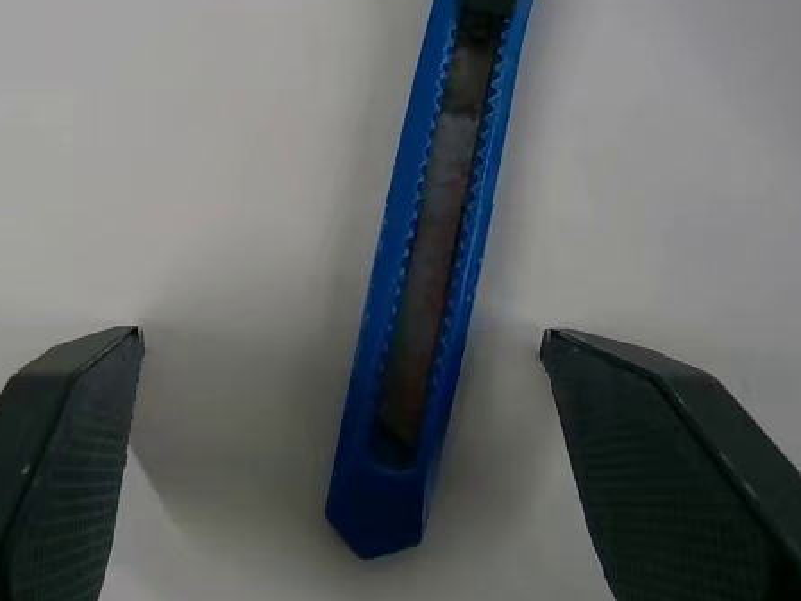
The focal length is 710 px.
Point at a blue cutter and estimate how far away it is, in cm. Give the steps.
Pixel: (438, 204)
Edge pixels: (388, 194), (491, 216)
Size in pixels = √((491 − 388)² + (216 − 194)²) = 105 px
Physical size ≈ 1.5 cm
Depth = focal length × physical size / size in pixels = 710 × 1.5 / 105 = 10.1 cm
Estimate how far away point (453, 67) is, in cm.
9.9
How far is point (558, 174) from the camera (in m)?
0.104
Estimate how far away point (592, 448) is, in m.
0.085
